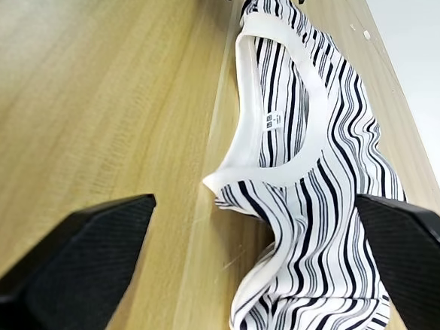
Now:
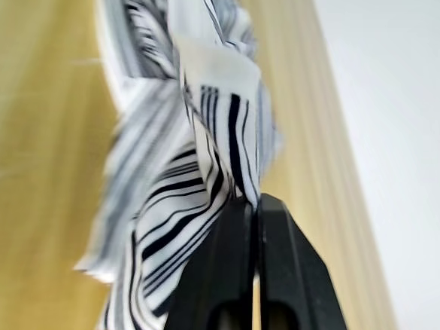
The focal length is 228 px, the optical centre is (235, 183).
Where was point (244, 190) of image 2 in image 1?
moved
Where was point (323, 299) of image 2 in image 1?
on the gripper
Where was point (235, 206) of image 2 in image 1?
on the gripper
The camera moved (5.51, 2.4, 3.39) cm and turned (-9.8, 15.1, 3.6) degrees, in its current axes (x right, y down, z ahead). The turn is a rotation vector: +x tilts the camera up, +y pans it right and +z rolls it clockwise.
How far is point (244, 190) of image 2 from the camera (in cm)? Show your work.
In image 1: it moved, so can't triangulate
Estimated depth ≈ 8.3 cm
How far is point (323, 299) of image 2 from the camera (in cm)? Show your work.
In image 1: it moves with the camera, so can't triangulate
Estimated depth ≈ 5.5 cm
